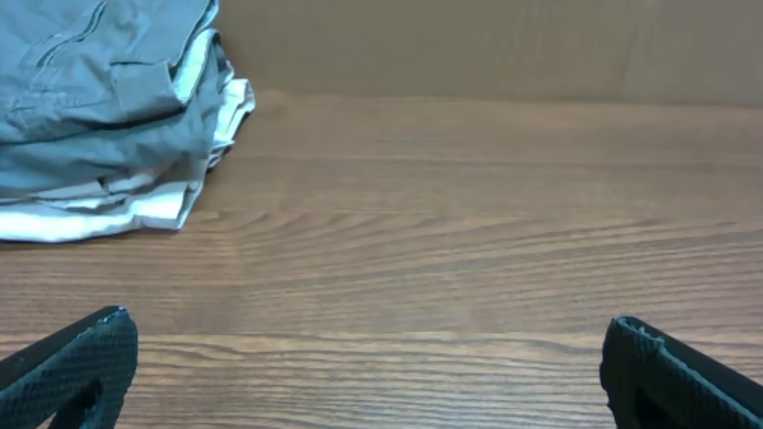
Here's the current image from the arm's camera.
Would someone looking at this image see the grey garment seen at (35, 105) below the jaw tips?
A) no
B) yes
A)
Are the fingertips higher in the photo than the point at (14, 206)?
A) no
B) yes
A)
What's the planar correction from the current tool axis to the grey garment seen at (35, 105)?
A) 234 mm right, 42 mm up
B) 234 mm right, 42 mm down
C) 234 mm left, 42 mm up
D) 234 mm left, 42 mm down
D)
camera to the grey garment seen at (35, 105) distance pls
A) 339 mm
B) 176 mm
A)
